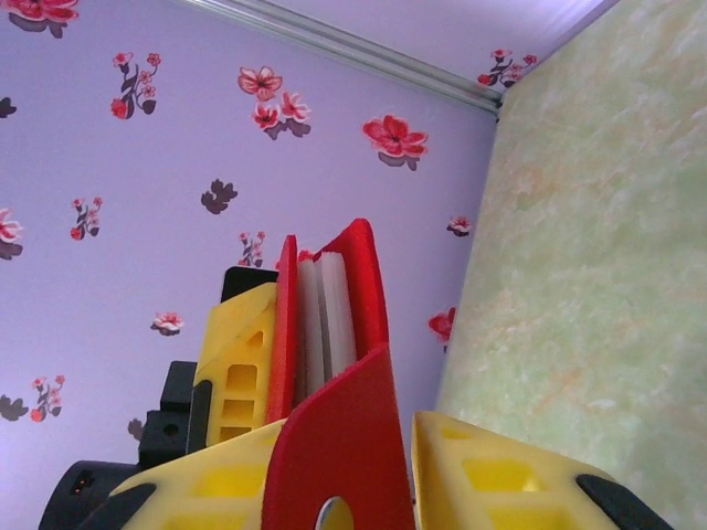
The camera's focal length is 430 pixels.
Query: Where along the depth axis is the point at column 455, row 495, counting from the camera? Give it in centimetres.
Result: Approximately 6.0cm.
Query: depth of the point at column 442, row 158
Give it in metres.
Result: 0.759m.
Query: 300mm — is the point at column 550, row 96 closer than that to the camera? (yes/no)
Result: No
